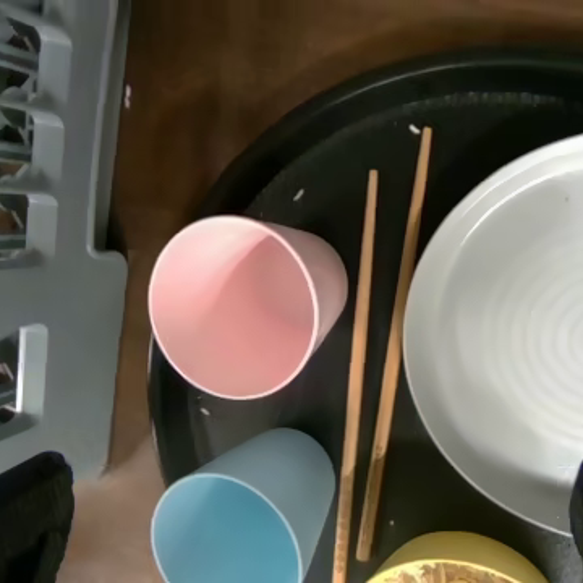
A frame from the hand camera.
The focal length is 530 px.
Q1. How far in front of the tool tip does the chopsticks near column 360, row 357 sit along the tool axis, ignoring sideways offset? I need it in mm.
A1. 174

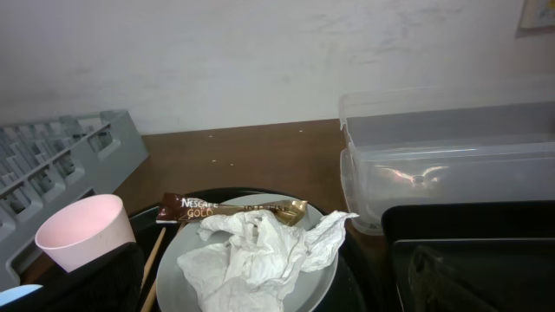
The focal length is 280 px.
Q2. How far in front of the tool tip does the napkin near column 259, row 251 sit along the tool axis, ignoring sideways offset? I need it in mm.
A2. 167

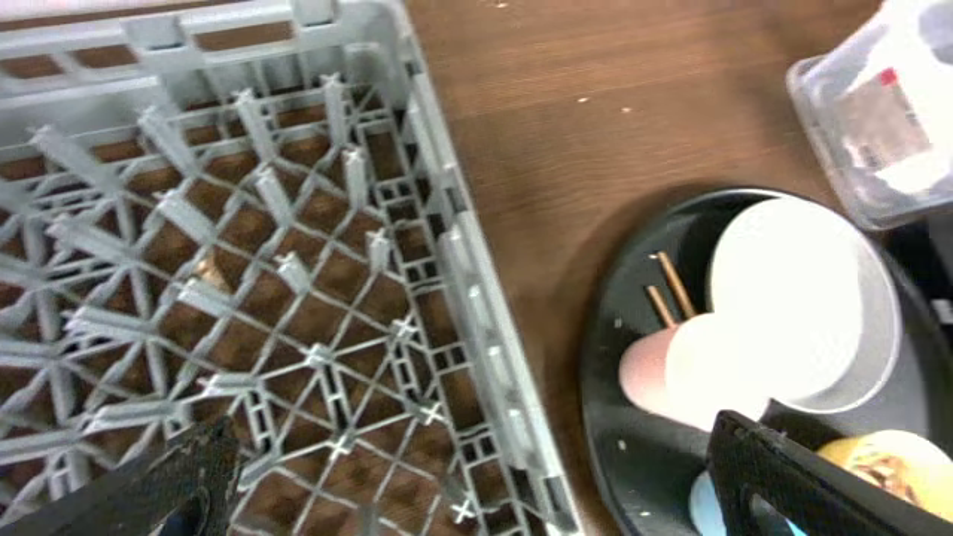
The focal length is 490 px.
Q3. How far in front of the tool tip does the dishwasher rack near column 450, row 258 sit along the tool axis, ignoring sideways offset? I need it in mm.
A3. 231

